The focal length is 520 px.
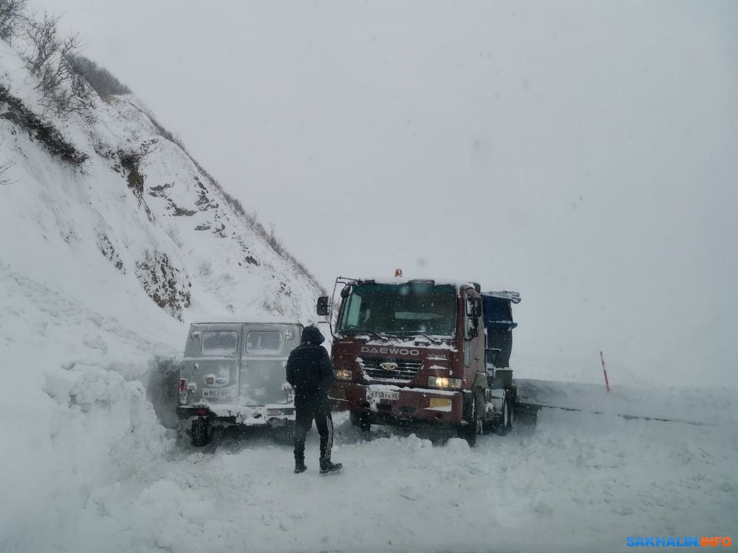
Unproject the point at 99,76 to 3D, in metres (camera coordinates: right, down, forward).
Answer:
(-19.06, -14.18, 36.91)

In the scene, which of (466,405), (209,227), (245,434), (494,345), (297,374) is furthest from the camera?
(209,227)

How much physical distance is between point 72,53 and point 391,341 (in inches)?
656

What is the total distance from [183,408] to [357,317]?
3.20 meters

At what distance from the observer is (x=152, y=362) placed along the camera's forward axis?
9.59m

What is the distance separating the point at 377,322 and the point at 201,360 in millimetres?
3031

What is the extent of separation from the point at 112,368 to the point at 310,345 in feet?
10.2

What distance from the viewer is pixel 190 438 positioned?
355 inches

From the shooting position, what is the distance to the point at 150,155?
100ft

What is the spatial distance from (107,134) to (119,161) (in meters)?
1.10

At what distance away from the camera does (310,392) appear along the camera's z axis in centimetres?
693

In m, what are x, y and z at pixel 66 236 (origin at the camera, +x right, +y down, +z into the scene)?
(-6.79, -0.91, 11.70)

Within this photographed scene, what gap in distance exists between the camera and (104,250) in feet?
44.2

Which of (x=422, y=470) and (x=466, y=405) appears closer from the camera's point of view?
(x=422, y=470)

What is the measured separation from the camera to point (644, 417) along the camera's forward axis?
30.8 feet

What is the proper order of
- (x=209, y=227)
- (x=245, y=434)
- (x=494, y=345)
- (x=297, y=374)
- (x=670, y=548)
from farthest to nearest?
(x=209, y=227)
(x=494, y=345)
(x=245, y=434)
(x=297, y=374)
(x=670, y=548)

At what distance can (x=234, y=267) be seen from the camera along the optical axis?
28609 millimetres

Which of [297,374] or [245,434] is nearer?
[297,374]

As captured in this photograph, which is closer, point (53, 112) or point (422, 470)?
point (422, 470)

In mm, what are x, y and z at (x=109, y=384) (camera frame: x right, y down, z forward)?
(-3361, 1407, 6754)

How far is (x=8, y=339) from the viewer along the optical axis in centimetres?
600

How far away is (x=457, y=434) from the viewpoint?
29.6 ft

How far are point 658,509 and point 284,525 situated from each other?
3932 millimetres
